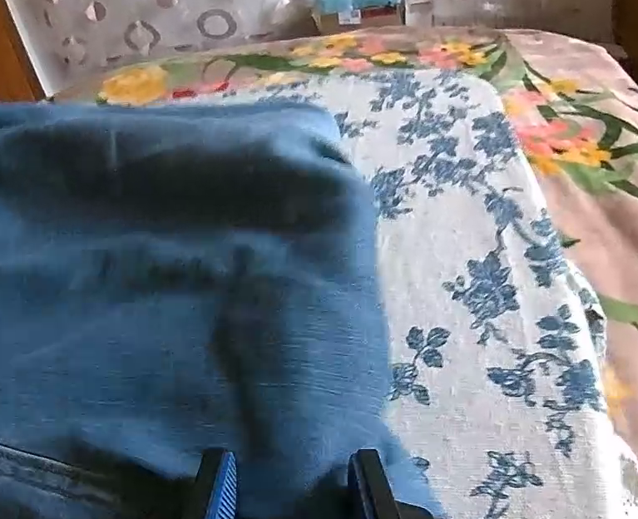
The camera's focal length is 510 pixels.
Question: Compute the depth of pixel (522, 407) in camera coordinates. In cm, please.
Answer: 15.7 cm

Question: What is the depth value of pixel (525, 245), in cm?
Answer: 21.4 cm

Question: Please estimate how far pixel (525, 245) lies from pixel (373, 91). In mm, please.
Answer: 180 mm

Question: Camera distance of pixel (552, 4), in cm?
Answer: 154.4 cm

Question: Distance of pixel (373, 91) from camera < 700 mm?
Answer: yes

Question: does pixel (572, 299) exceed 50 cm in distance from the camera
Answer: no

